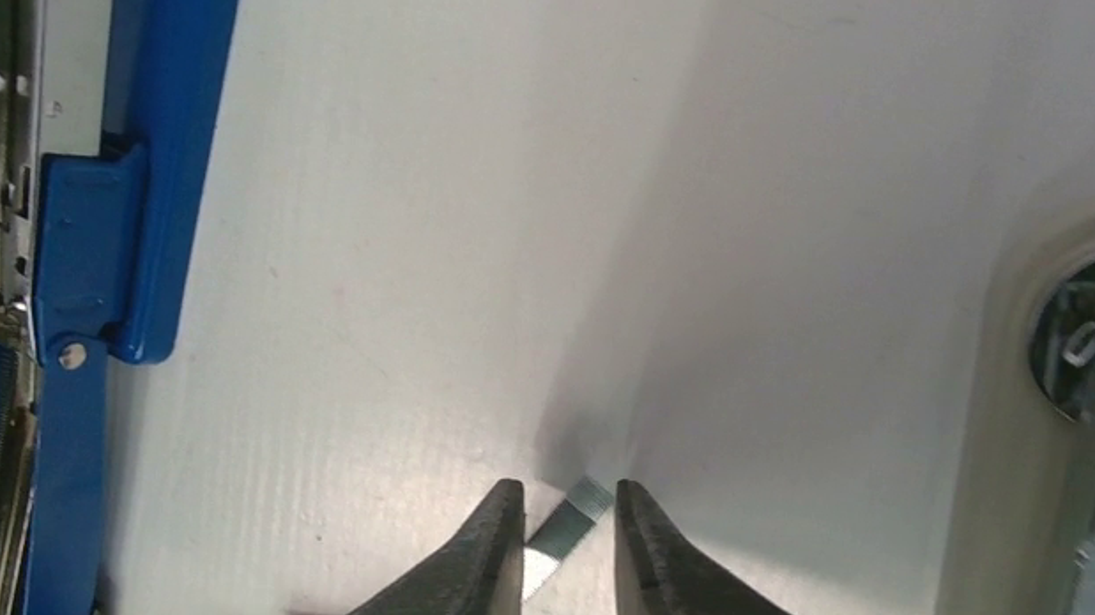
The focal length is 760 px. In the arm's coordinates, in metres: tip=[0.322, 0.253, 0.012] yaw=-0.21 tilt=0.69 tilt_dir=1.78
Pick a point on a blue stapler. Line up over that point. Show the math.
Blue stapler: at (105, 52)
Spot straight below the gripper: (579, 482)
Error right in the picture ≈ -0.090 m
Error up in the picture ≈ 0.084 m
Picture right, in the arm's axes = (cos(yaw), sin(yaw)) = (cos(-0.21), sin(-0.21)) = (0.978, -0.208)
Picture up, in the arm's axes = (-sin(yaw), cos(yaw)) = (0.208, 0.978)
Move = error right * picture right + error up * picture up = -0.090 * (0.978, -0.208) + 0.084 * (0.208, 0.978) = (-0.071, 0.101) m
Goal = tip + move = (0.322, 0.253) + (-0.071, 0.101) = (0.251, 0.354) m
Length of the move = sqrt((-0.071)^2 + 0.101^2) = 0.123 m
Lined up already (within 0.02 m)? 0.123 >= 0.02, so no
